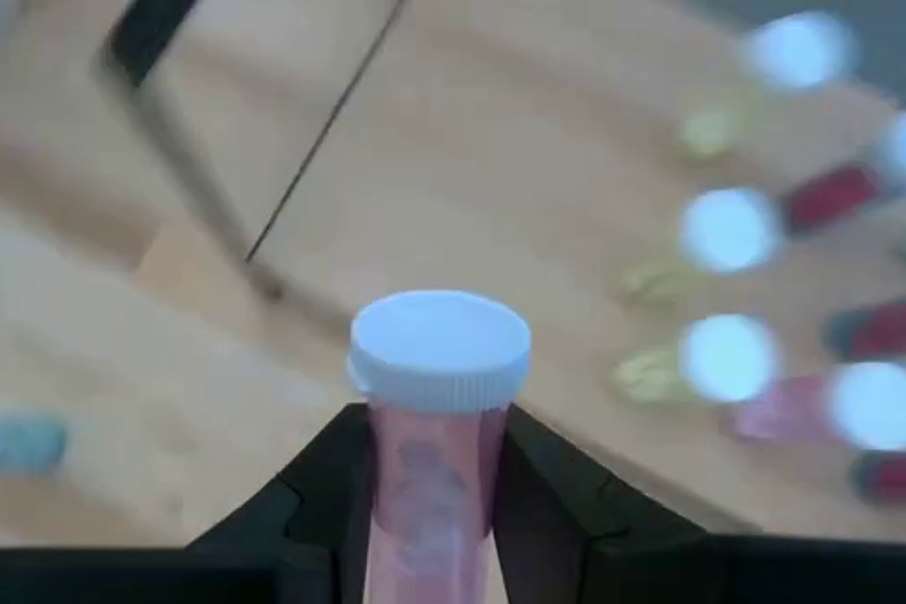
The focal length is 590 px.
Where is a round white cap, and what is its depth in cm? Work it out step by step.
Position in the image: (876, 398)
Edge pixels: (878, 363), (878, 448)
Size in the image = 448 - 363 = 85 px
Physical size ≈ 2.5 cm
Distance from the camera = focal length * physical size / size in the image = 590 * 2.5 / 85 = 17.4 cm
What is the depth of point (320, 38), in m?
0.303
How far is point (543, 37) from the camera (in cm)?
25.3
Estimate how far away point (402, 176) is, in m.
0.243
